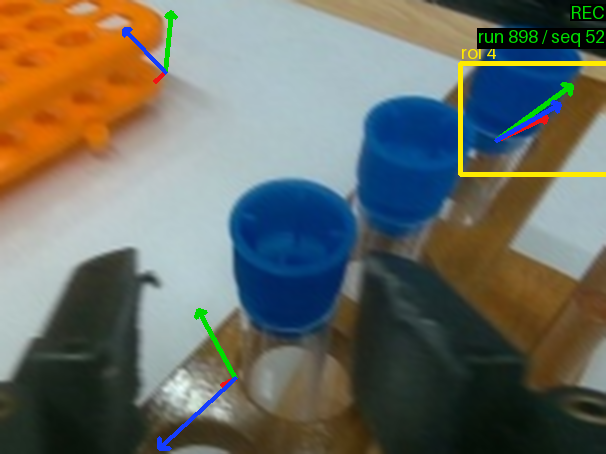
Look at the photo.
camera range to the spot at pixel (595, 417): 68 millimeters
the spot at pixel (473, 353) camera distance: 71 millimeters
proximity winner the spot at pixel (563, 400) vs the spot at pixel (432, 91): the spot at pixel (563, 400)
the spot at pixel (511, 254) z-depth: 246 millimeters
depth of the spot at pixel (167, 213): 264 millimeters
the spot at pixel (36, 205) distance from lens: 259 millimeters
